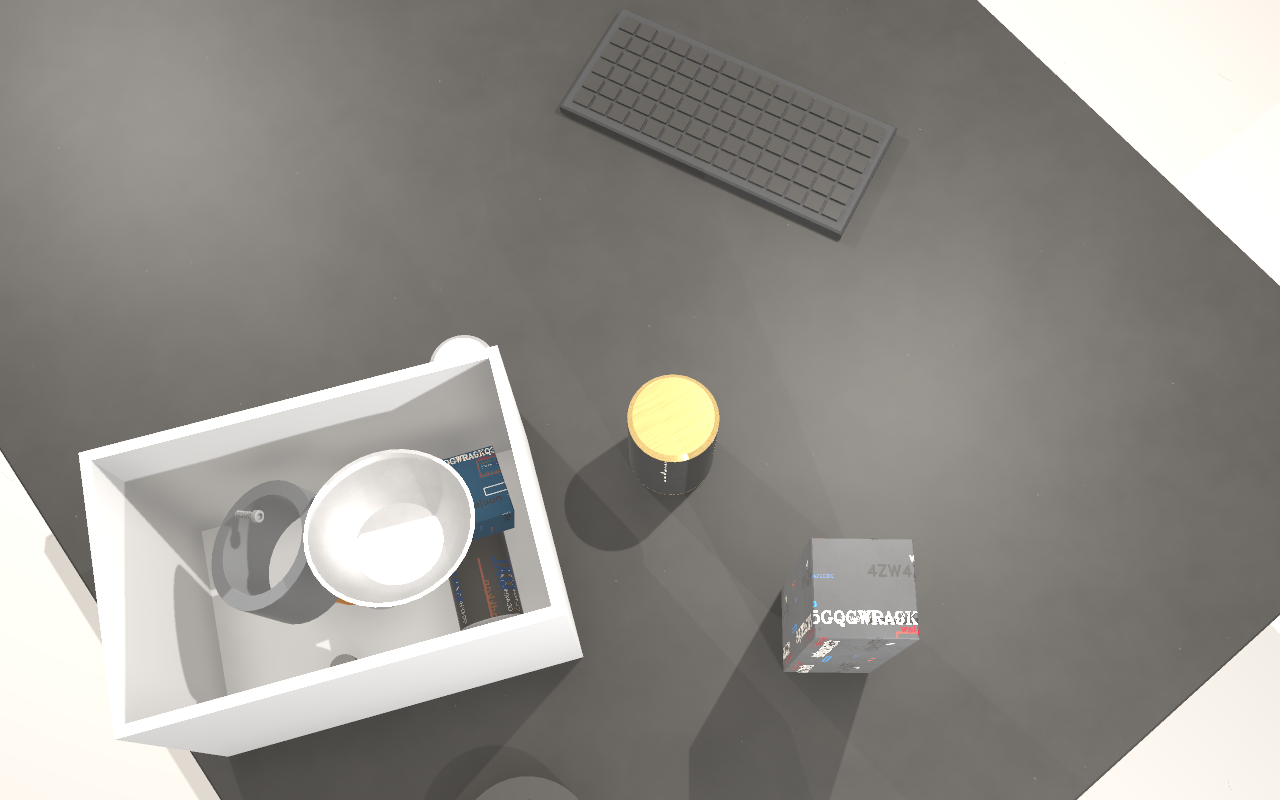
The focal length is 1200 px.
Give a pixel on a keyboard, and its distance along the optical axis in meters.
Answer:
[730,122], 1.152 meters

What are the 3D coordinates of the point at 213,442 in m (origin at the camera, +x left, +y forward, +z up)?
(0.307, 0.861, -0.031)

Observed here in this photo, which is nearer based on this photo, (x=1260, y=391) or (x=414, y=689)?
(x=414, y=689)

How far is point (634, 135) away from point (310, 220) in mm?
320

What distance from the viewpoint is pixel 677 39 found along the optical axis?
3.883 ft

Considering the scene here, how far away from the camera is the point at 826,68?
1191mm

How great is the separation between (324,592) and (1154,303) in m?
0.777

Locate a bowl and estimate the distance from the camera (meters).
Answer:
(389,528), 0.878 meters

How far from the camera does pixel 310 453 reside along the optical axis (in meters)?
0.934

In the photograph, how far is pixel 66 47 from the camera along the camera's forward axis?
1206mm

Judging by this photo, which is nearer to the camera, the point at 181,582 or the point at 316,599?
the point at 316,599

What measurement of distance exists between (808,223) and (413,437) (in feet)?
1.400

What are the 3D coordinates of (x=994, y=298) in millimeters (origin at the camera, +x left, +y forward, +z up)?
(-328, 1107, 94)

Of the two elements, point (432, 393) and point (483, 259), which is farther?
point (483, 259)

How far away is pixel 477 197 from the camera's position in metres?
1.146

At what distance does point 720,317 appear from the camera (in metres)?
1.103

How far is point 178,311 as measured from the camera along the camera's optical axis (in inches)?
43.65

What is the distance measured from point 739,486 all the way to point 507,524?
21.3cm

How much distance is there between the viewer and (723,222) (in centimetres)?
113.5
